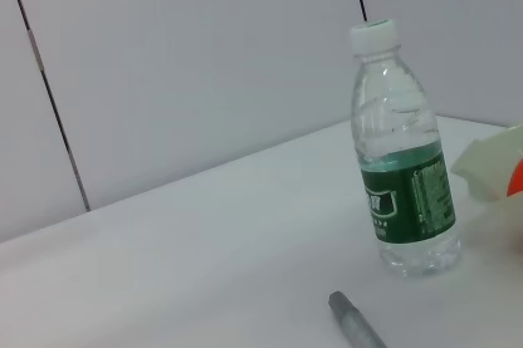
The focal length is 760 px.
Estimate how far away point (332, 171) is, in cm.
81.9
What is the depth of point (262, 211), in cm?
73.9
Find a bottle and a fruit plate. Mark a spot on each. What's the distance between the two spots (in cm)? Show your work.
Bottle: pixel (394, 123), depth: about 50.5 cm
Fruit plate: pixel (485, 165), depth: about 59.2 cm
Offset across the image: about 8.1 cm
Depth offset = 59.2 - 50.5 = 8.7 cm
Distance = sqrt(offset across the image^2 + depth offset^2) = sqrt(8.1^2 + 8.7^2) = 11.9 cm
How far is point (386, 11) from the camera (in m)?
0.974
